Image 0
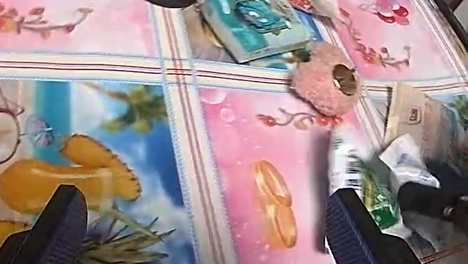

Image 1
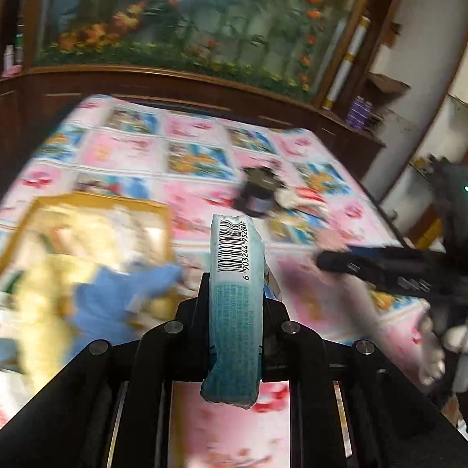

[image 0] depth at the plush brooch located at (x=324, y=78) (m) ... 0.272
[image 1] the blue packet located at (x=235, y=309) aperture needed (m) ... 0.019
